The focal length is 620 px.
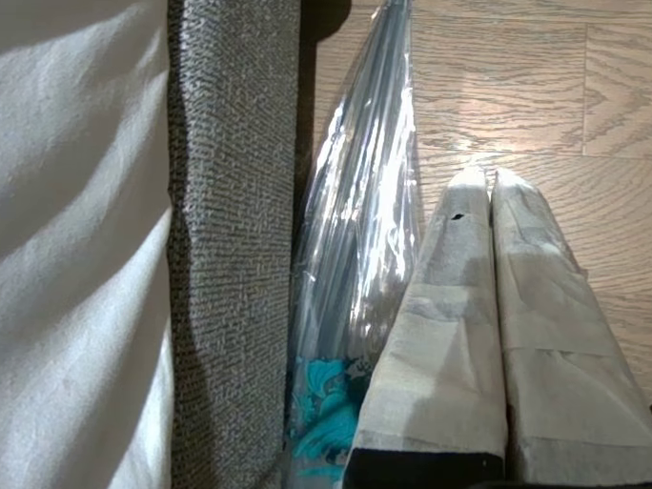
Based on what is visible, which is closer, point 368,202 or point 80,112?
point 80,112

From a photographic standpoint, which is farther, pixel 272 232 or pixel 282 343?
pixel 282 343

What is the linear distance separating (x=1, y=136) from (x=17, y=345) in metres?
0.06

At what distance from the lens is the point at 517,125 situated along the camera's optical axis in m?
0.58

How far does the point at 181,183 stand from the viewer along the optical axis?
12.11 inches

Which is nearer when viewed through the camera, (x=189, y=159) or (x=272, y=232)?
(x=189, y=159)

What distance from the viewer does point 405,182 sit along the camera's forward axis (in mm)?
577

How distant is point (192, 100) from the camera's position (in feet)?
1.00

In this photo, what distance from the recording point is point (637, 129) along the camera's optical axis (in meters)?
0.56

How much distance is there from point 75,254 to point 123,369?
0.05m

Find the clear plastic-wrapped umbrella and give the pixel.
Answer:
(365, 184)

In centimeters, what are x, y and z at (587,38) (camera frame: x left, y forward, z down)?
(-25.5, 56.4, -20.2)

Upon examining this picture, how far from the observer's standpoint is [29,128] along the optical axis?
19.5 centimetres

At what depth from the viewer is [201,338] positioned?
0.33m

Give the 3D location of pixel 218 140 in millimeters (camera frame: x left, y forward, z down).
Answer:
(54, 331, -54)

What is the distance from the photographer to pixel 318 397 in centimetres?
52.3

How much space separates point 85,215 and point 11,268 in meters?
0.04

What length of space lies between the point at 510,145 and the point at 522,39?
106mm
